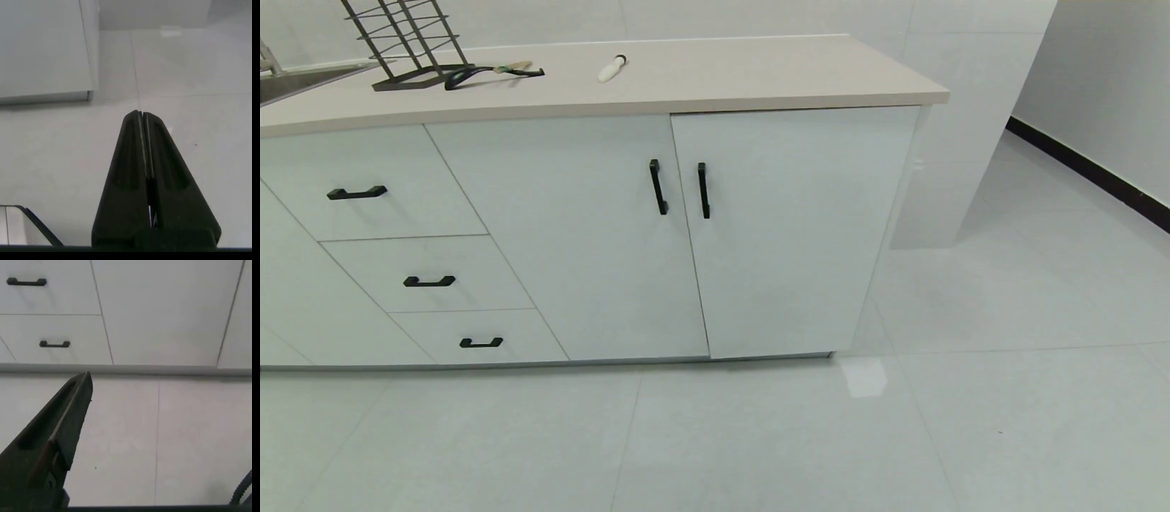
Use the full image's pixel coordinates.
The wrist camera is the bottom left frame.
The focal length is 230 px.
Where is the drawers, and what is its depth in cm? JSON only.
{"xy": [42, 323], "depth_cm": 72.2}
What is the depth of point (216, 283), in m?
0.615
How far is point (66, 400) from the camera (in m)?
0.110
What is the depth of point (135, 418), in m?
0.834
